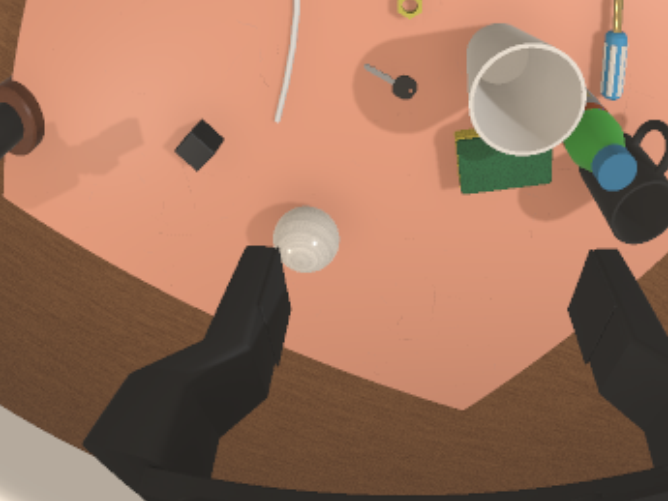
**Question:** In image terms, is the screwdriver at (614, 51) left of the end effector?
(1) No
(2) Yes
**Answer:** (1)

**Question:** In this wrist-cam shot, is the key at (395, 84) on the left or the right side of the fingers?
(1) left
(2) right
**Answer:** (1)

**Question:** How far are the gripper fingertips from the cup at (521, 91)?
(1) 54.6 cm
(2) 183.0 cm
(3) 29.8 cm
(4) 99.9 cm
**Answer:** (3)

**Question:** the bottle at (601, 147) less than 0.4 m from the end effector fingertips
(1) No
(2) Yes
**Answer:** (2)

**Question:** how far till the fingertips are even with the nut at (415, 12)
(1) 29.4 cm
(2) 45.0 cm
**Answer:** (1)

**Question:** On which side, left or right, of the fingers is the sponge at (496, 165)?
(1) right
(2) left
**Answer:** (1)

